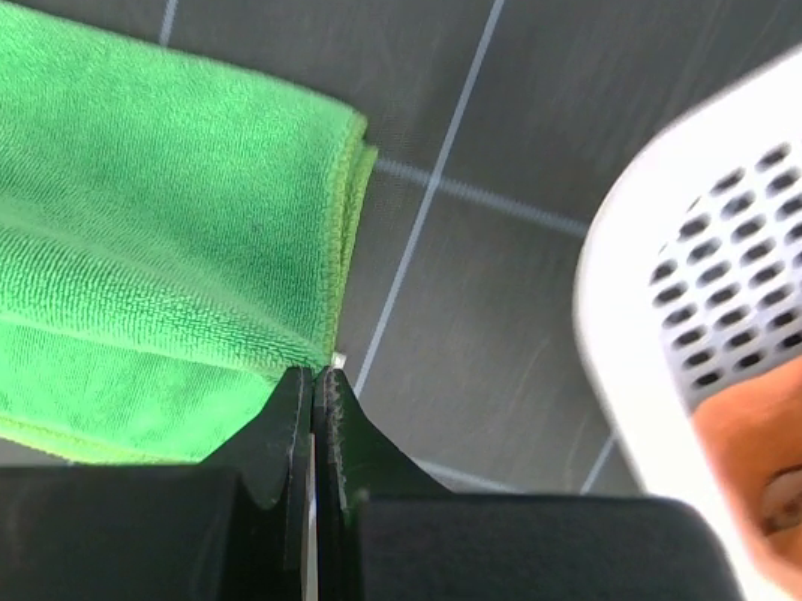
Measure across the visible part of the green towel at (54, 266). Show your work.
True span ≈ 16.0 cm
Edges: (7, 436), (119, 38)
Span in the image = √((119 − 7)² + (436 − 38)²) = 413 px
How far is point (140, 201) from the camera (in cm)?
19.7
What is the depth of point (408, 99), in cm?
20.3
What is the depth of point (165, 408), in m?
0.23
